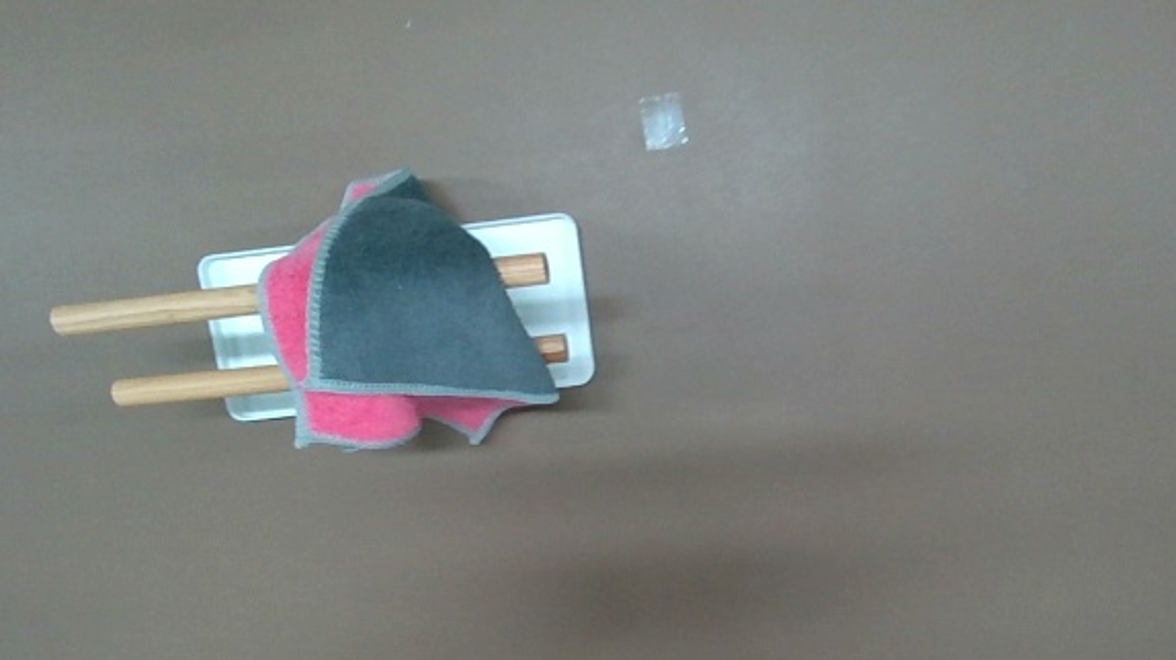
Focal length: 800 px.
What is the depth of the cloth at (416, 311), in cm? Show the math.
Real size ≈ 11.3 cm
Endpoints: (286, 378), (496, 271)
Apparent size = √((496 − 286)² + (378 − 271)²) = 236 px
Depth = focal length × real size ÷ apparent size = 800 × 11.3 ÷ 236 = 38.3 cm
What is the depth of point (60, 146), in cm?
48.7
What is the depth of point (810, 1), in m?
0.459
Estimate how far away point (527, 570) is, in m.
0.533
